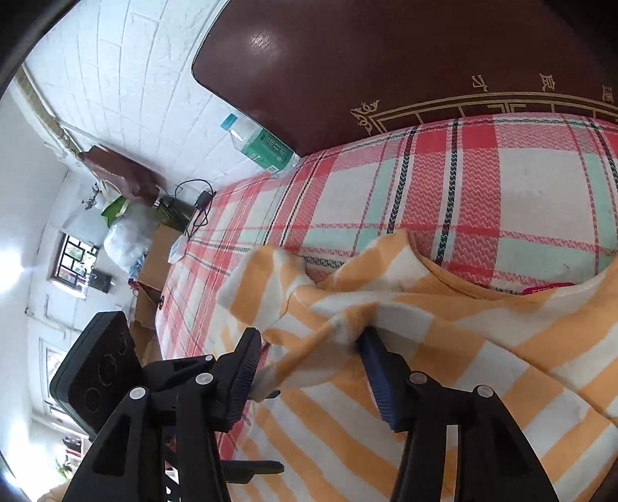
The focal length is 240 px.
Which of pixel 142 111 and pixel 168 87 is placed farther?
pixel 142 111

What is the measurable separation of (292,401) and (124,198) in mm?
1272

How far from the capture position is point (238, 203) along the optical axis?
0.504 metres

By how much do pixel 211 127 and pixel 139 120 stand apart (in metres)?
0.256

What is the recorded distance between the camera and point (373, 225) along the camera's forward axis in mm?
203

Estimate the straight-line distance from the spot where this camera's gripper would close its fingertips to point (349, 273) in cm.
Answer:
7.4

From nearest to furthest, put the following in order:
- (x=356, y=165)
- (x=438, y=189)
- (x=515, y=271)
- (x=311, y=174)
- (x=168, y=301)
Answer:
(x=515, y=271)
(x=438, y=189)
(x=356, y=165)
(x=311, y=174)
(x=168, y=301)

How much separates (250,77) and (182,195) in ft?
2.990

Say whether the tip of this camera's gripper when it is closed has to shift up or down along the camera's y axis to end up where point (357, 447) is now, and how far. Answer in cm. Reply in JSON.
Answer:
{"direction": "down", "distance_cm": 9.0}

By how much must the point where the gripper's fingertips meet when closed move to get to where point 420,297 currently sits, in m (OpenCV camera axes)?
(0.066, -0.019, 0.006)

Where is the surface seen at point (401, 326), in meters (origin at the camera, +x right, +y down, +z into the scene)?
(0.050, 0.031, 0.122)

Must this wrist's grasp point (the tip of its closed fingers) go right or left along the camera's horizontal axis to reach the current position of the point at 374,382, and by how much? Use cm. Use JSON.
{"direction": "right", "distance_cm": 2.6}

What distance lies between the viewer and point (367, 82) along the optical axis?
190mm

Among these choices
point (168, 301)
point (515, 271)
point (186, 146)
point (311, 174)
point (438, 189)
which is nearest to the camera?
point (515, 271)

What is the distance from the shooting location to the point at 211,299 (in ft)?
1.363

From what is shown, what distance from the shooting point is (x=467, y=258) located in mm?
132

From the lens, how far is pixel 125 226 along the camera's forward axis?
0.939m

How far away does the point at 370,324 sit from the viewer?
0.121 meters

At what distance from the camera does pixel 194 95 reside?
0.993ft

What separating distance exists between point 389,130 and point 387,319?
0.235 m

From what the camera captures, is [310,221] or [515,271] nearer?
[515,271]

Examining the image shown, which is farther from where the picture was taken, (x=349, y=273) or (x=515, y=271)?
(x=349, y=273)

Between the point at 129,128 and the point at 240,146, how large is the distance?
0.450m

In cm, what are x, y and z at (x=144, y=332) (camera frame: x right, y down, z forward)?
(-106.2, 40.4, 122.6)

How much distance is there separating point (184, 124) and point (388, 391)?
1.882 feet

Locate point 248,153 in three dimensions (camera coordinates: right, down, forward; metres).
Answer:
(-0.109, -0.204, 0.377)

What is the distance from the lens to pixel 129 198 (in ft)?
2.489
